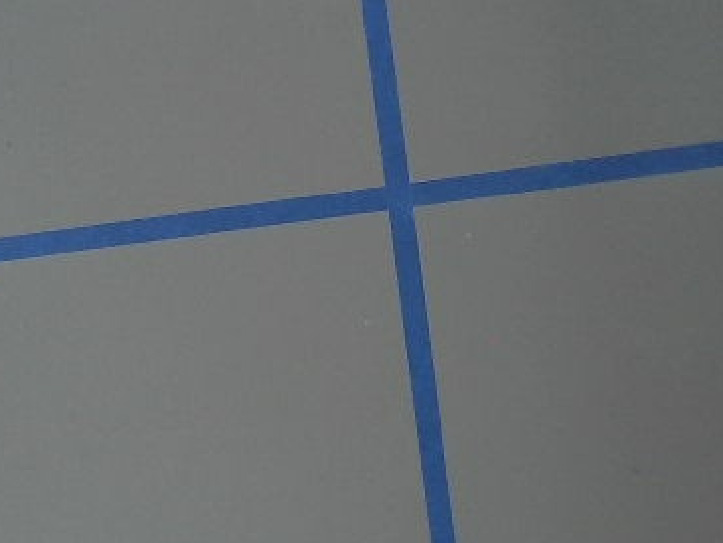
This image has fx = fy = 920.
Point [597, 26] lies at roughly 38.9 centimeters from the camera.
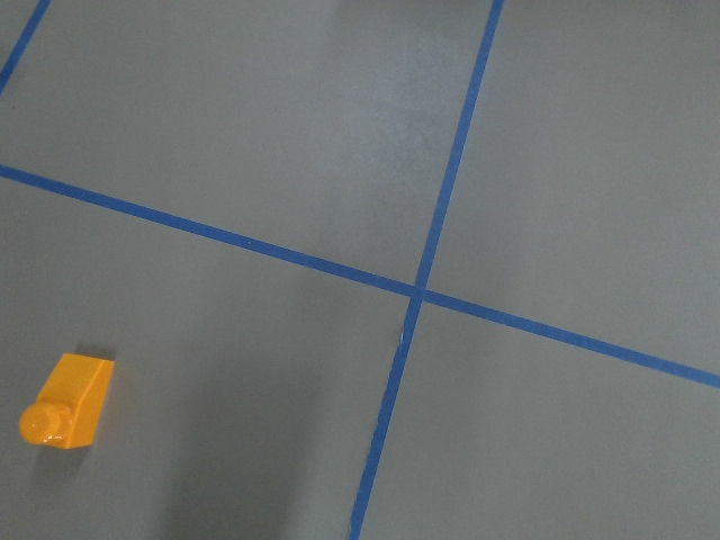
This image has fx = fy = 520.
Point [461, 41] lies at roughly 48.6 centimeters from the camera.
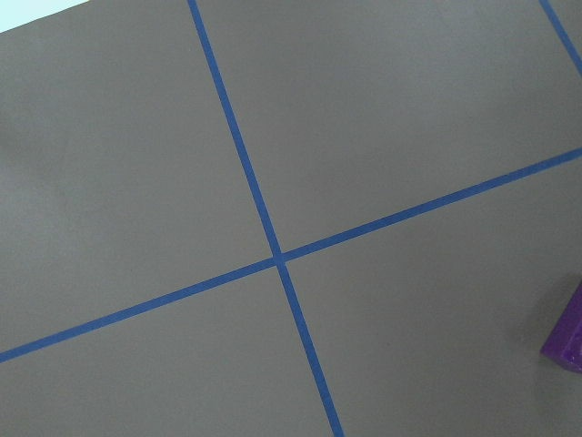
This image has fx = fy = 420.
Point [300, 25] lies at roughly 51.8 centimeters from the camera.
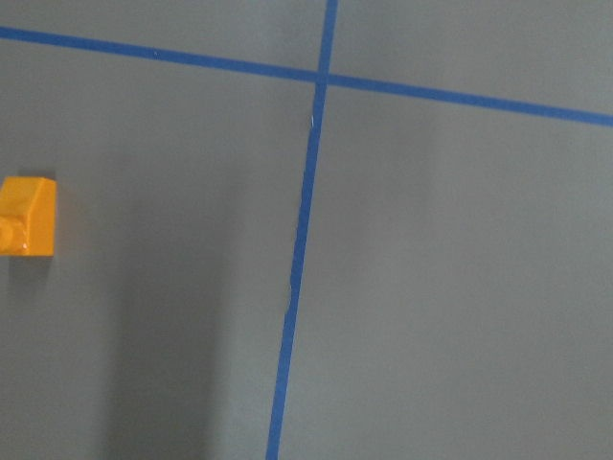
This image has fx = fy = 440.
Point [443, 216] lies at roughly 39.0 centimeters from the camera.
